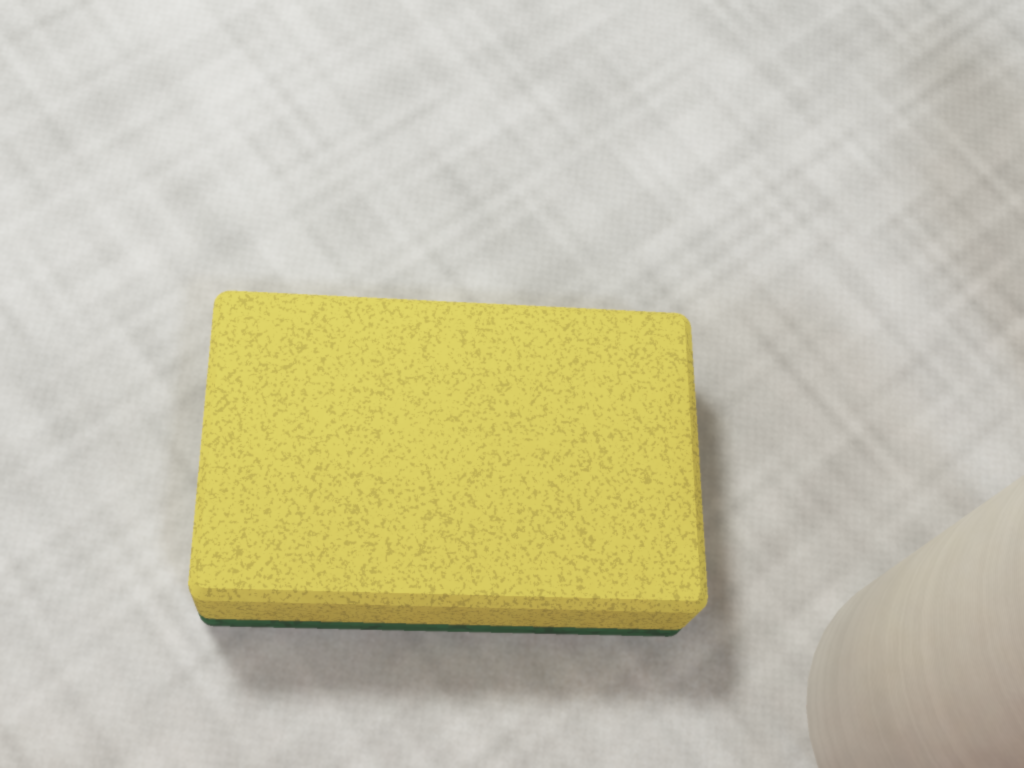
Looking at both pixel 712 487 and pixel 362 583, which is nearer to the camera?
pixel 362 583

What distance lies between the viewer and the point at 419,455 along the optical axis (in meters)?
0.28

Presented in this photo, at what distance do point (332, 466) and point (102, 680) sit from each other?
0.07m

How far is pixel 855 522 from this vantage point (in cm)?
31.1

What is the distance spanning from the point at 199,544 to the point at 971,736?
0.477 ft

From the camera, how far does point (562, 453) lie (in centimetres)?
28.2

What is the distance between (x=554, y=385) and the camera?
0.943 ft

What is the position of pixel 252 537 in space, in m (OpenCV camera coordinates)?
(-0.051, 0.030, 0.267)

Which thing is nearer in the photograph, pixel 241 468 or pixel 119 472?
pixel 241 468

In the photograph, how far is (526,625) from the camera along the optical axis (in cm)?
28.4

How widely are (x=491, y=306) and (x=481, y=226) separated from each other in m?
0.04

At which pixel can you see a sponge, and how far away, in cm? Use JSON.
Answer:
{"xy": [447, 468], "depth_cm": 27.7}

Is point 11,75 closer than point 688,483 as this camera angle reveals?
No

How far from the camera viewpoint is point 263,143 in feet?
1.09

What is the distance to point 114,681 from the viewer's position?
0.28m

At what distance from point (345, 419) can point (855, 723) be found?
0.12 m

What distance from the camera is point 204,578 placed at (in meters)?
0.26

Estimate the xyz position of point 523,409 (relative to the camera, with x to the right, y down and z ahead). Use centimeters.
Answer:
(0.2, 0.5, 28.5)
